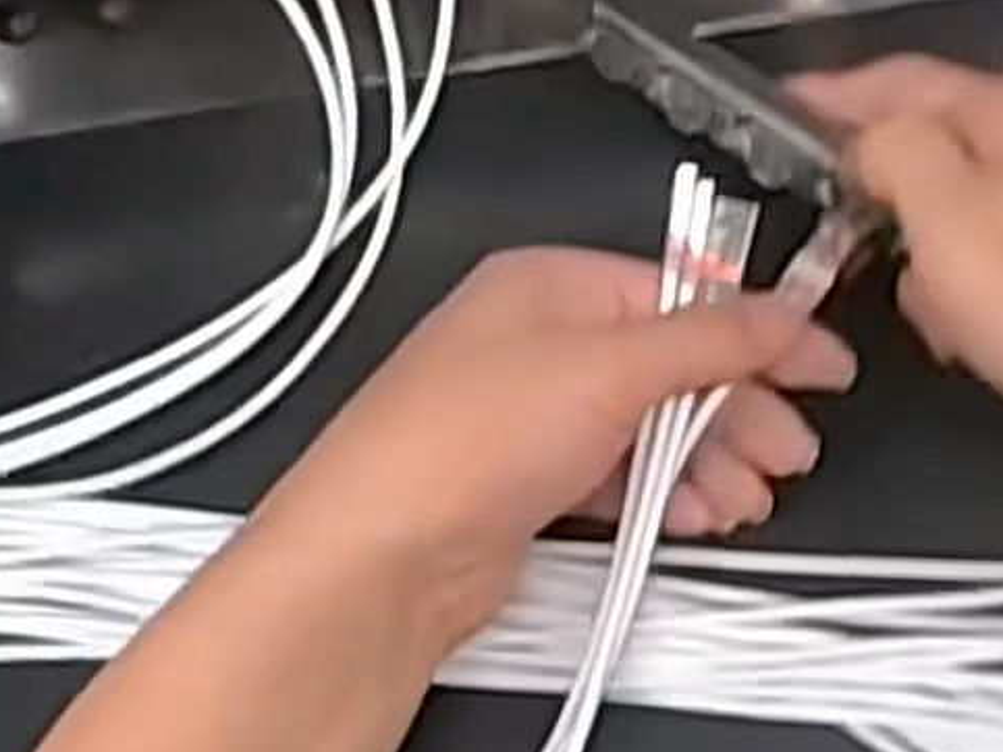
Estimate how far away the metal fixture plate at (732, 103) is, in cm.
45.3
